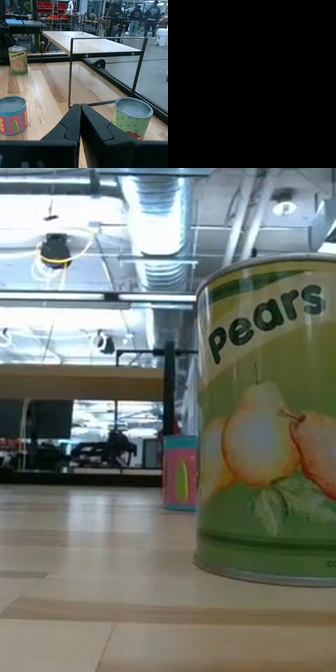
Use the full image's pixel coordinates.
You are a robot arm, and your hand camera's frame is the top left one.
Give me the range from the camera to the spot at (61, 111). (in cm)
38.3cm
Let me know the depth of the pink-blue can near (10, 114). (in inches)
10.8in
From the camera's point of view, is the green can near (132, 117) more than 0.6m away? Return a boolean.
false
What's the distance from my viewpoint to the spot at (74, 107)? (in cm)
9.4cm
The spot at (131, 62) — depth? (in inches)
153.2in
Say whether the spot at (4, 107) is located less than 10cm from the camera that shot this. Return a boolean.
false
